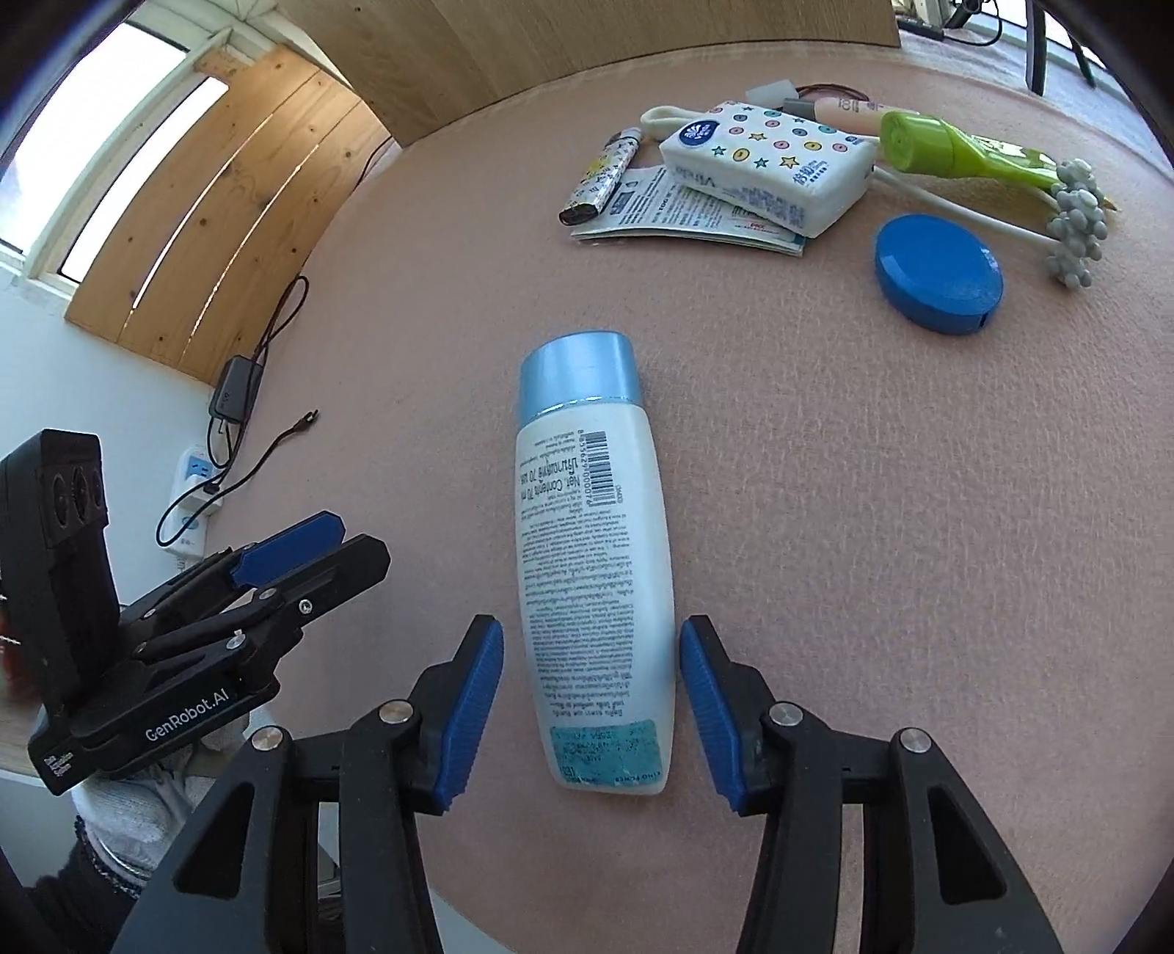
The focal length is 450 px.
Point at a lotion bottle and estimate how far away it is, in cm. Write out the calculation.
Position in the image: (595, 566)
Edge pixels: (516, 575), (671, 557)
Size in pixels = sqrt((671 - 516)^2 + (575 - 557)^2) = 156 px
Physical size: about 4.5 cm
Depth = focal length * physical size / size in pixels = 450 * 4.5 / 156 = 13.0 cm
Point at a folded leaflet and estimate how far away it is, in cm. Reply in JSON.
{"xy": [690, 217], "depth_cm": 15.6}
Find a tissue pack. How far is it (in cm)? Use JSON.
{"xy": [771, 166], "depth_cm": 11.6}
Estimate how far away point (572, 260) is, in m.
0.191
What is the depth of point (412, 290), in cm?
25.3
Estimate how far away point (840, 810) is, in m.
0.049
